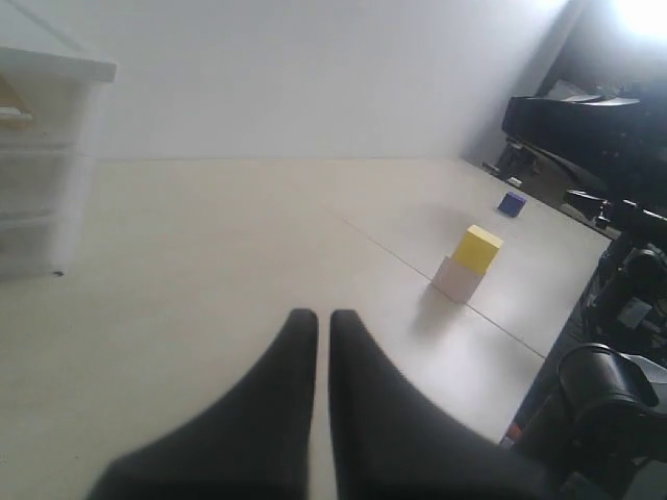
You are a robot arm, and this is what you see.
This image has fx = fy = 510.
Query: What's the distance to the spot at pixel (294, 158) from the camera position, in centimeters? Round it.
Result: Estimated at 125 centimeters.
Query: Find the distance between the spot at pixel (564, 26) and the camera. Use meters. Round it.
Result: It's 2.05 meters away.
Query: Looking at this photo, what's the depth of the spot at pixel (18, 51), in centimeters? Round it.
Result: It's about 40 centimeters away.
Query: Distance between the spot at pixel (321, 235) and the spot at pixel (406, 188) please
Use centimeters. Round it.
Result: About 57 centimeters apart.
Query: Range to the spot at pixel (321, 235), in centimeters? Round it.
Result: That's 93 centimeters.
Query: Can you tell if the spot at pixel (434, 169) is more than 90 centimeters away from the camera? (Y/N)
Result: Y.
